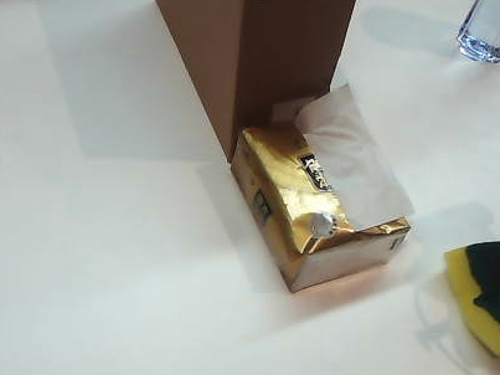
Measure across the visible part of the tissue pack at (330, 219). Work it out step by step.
Actual size ≈ 14.0 cm
Edges: (283, 125), (356, 271)
Size in the image = √((356 − 283)² + (271 − 125)²) = 163 px
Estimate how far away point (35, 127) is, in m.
0.514
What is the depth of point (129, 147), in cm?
52.0
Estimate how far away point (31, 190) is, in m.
0.481
